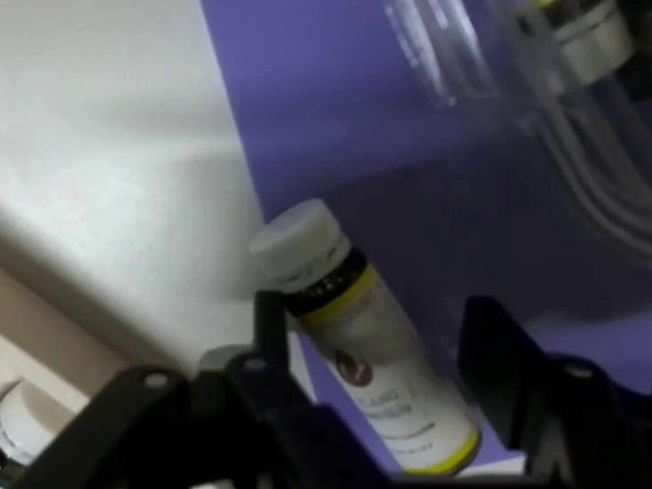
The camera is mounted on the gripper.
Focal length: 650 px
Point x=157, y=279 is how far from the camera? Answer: ~17 cm
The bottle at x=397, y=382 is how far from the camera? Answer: ~16 cm
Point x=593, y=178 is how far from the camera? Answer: ~17 cm
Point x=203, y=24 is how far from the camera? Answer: ~16 cm
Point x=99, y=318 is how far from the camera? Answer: ~18 cm
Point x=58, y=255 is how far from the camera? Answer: ~17 cm
